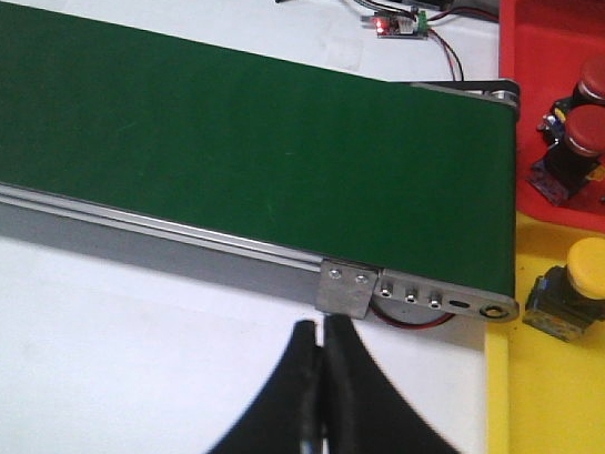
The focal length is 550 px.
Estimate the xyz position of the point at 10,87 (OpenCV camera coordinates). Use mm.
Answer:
(-190, -91, 362)

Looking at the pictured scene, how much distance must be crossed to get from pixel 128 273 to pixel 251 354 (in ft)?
0.334

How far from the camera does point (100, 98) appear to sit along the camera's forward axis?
0.361 meters

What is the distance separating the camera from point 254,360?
349 millimetres

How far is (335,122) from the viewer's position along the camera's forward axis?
0.362 meters

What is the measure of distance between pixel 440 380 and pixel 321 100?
0.199 m

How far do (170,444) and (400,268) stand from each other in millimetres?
166

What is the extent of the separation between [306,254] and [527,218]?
0.168 m

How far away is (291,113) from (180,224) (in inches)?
4.25

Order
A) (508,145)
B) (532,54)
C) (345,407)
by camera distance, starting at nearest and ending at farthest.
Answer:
1. (345,407)
2. (508,145)
3. (532,54)

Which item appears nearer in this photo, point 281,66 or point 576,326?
point 576,326

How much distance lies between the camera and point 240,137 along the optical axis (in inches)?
13.81

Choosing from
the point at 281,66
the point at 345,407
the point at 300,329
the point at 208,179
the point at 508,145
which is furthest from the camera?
the point at 281,66

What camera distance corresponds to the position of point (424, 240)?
31.8 centimetres

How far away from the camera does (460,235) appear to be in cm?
32.1

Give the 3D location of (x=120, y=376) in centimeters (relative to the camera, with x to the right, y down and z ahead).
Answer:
(-11.0, 9.1, 34.0)

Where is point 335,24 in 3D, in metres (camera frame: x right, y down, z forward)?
(0.032, -0.193, 0.519)

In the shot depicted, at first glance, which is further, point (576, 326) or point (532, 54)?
point (532, 54)

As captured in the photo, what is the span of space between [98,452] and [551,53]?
1.596 feet

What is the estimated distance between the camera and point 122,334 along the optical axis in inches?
13.92

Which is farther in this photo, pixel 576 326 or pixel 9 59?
pixel 9 59

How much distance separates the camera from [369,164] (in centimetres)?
34.5

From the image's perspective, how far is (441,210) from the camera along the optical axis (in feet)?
1.081
